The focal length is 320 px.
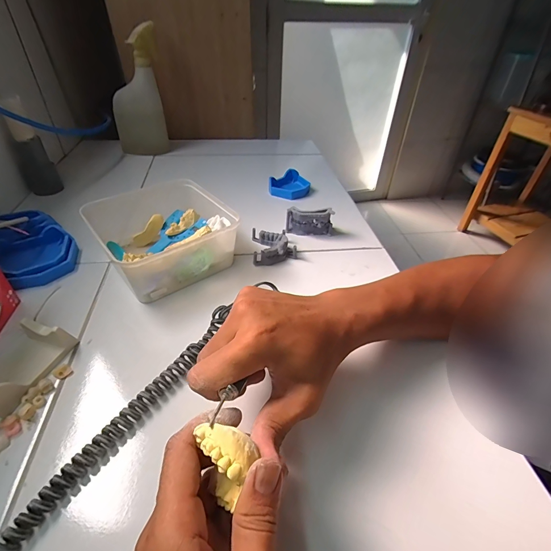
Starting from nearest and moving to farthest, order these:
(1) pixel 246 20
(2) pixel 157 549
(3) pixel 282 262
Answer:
(2) pixel 157 549, (3) pixel 282 262, (1) pixel 246 20

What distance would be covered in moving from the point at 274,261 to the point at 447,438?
0.925ft

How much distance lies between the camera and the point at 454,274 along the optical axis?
0.339 metres

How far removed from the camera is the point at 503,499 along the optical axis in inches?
9.86

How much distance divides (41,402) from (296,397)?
235 mm

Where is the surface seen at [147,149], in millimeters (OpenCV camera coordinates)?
(-290, -286, 739)

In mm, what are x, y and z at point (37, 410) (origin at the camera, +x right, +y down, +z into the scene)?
(-212, 120, 288)

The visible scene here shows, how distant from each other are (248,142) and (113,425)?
72.9 cm

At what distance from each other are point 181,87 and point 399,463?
2.674 ft

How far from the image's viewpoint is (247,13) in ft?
2.160

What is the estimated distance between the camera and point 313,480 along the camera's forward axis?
25.4cm

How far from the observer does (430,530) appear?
233 mm

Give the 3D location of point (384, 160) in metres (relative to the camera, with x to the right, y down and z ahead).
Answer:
(0.702, -0.738, 2.083)

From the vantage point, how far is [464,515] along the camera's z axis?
24.3 cm

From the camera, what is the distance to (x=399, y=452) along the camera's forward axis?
27.7 cm

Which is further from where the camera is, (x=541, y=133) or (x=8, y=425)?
(x=541, y=133)

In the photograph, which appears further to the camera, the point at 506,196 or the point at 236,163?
the point at 506,196

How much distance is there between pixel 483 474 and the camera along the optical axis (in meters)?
0.265

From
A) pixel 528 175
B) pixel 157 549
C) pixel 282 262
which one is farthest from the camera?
pixel 528 175

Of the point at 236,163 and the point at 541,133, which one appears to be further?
the point at 541,133

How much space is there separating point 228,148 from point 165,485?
763 millimetres

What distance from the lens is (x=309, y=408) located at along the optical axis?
9.19 inches

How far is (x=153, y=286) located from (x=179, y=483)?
0.245 metres
